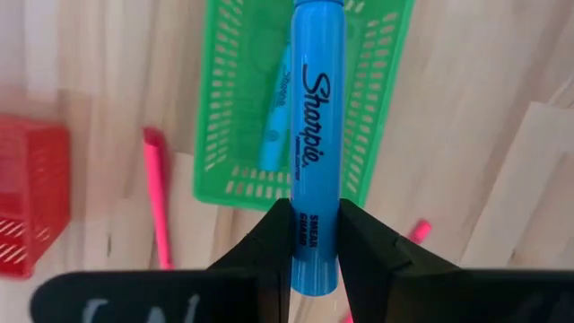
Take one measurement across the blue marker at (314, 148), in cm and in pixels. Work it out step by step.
True size ≈ 1.7 cm
Edge pixels: (291, 148), (342, 148)
Size in pixels = 342 - 291 = 51 px
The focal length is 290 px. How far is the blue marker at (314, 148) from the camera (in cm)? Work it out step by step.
Depth = focal length · true size / size in pixels = 290 · 1.7 / 51 = 9.7 cm
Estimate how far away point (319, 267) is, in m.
0.10
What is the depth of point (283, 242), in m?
0.07
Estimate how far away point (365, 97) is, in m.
0.20
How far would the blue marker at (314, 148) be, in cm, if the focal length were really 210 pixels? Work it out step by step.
Depth = focal length · true size / size in pixels = 210 · 1.7 / 51 = 7.0 cm
